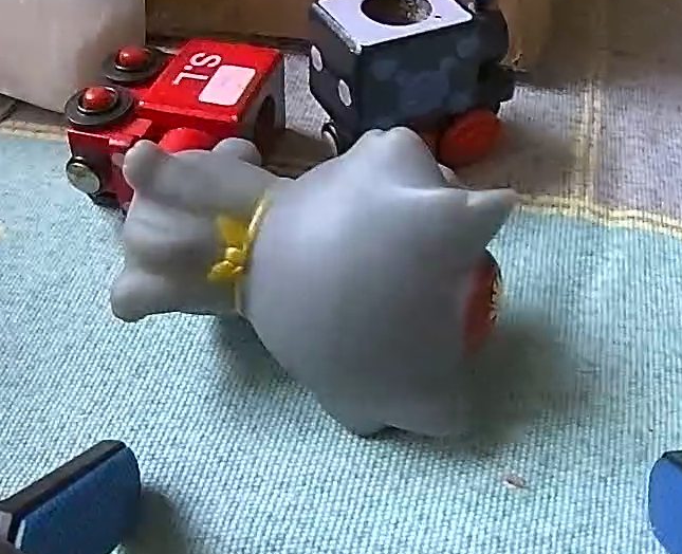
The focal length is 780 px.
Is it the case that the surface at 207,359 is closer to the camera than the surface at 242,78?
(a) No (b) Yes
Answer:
b
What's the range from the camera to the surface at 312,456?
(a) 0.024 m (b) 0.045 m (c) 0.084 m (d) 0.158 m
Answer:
d
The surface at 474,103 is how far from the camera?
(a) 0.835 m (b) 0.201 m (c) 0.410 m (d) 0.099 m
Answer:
b
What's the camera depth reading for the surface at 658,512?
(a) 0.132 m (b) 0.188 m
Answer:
a
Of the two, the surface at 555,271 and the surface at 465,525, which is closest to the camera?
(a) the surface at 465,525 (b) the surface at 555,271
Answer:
a
